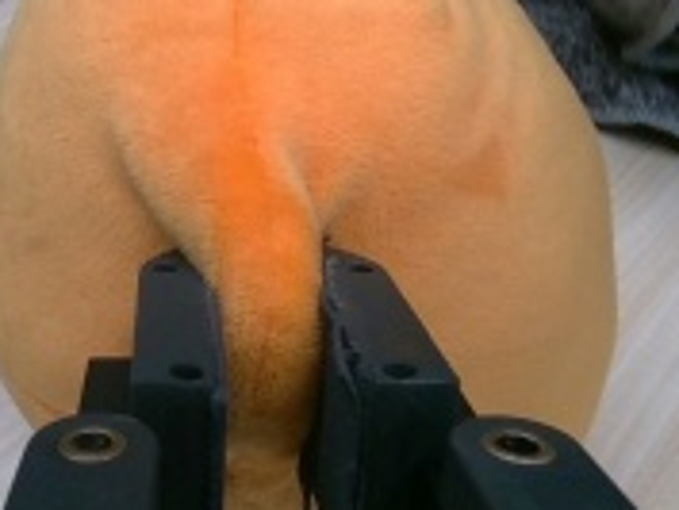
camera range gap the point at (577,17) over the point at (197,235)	0.21 m
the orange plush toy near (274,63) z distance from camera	0.10 m
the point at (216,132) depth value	0.10 m
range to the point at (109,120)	0.10 m
